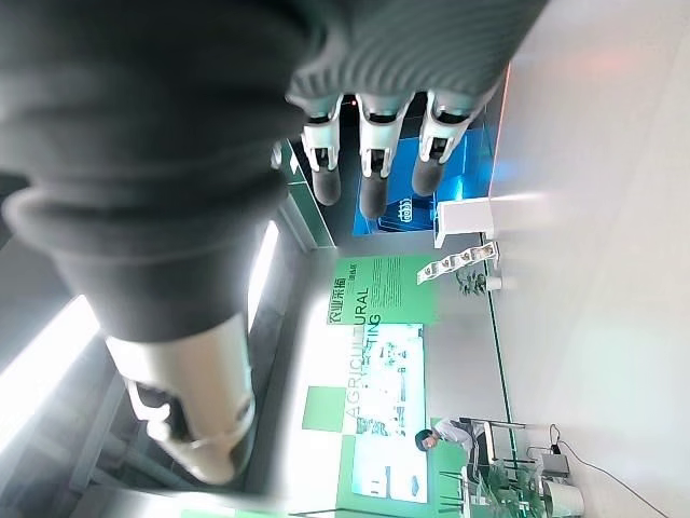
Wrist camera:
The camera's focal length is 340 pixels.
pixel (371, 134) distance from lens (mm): 147
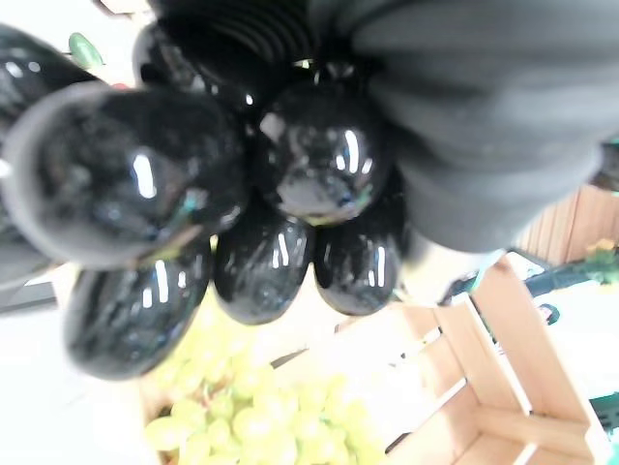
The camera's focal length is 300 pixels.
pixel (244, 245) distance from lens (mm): 67
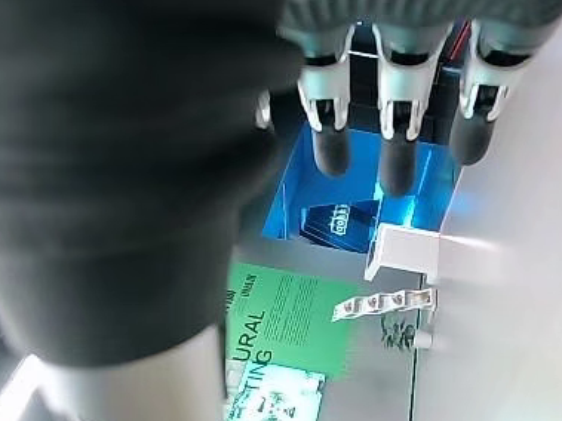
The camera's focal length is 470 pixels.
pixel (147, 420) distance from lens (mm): 66
